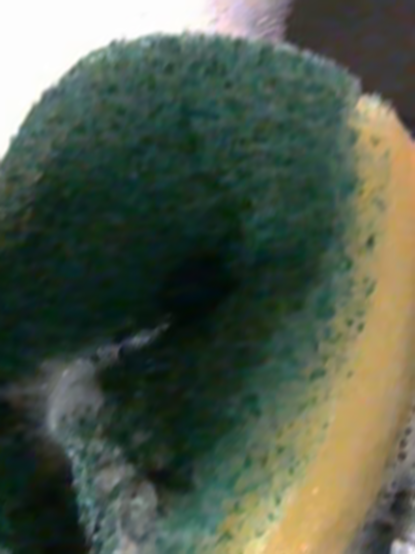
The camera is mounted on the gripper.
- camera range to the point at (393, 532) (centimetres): 7
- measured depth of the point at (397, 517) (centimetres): 7
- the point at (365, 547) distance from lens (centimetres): 7
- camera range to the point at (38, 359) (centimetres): 8
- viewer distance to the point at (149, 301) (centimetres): 8
